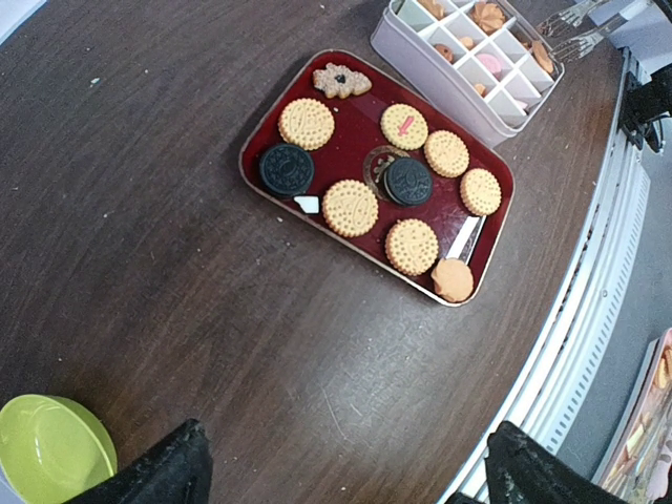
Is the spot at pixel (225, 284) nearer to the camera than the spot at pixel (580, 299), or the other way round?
The spot at pixel (225, 284).
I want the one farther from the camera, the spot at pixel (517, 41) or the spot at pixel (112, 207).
The spot at pixel (517, 41).
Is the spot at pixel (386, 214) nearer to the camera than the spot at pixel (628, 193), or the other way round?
The spot at pixel (386, 214).
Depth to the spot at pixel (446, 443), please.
Roughly 30.7 cm.
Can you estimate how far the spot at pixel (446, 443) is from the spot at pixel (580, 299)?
Roughly 24.1 cm.
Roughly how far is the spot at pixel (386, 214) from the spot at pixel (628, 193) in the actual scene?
Roughly 42.7 cm.
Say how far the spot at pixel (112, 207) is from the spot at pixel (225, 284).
Roughly 12.0 cm.
